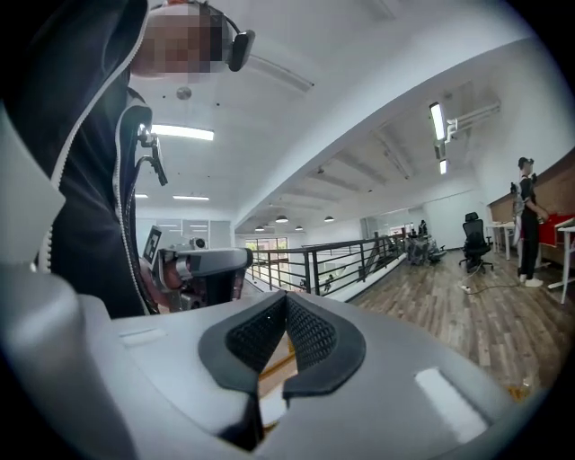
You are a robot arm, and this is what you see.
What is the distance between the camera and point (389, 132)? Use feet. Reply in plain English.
From the lens, point (389, 132) is about 8.1 ft away.
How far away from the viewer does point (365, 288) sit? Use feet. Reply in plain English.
The distance between the camera and point (365, 288) comes out to 7.5 ft.
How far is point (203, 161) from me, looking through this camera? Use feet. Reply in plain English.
Measured from the camera, point (203, 161) is 11.1 ft away.
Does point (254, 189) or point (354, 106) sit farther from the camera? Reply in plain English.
Of point (254, 189) and point (354, 106), the more remote from the camera is point (254, 189).
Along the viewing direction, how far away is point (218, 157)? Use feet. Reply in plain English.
Point (218, 157) has a depth from the camera of 11.0 ft.
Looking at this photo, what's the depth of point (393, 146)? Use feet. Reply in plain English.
The depth of point (393, 146) is 9.6 ft.
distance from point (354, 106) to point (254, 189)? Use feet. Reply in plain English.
Point (254, 189) lies at a distance from point (354, 106) of about 10.3 ft.
